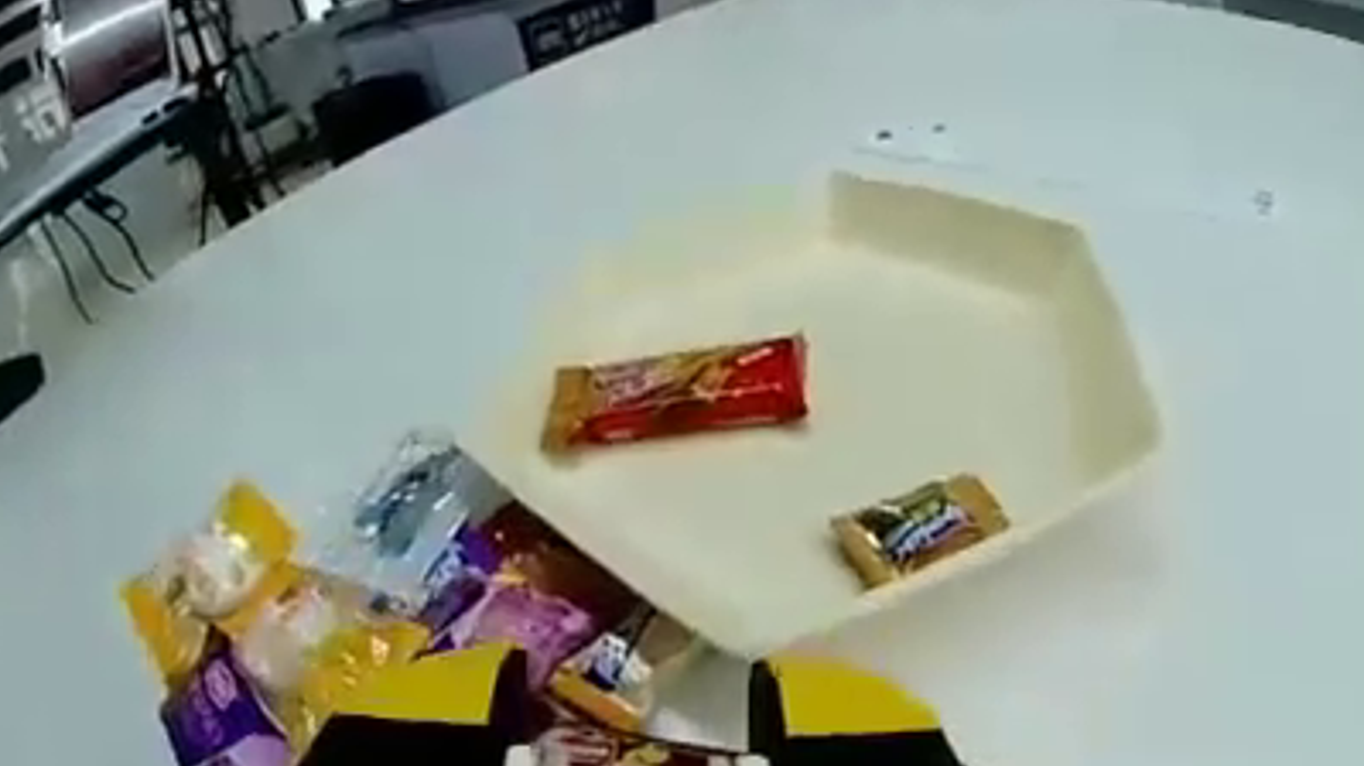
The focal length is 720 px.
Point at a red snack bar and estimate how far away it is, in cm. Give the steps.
Position in the image: (709, 388)
Opposite edges: (547, 411), (804, 376)
Apparent size = sqrt((804 - 547)^2 + (411 - 376)^2) = 259 px
Physical size ≈ 8.3 cm
Depth = focal length * physical size / apparent size = 720 * 8.3 / 259 = 23.1 cm
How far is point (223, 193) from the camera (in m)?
0.782
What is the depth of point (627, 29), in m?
2.273
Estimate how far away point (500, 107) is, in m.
0.680
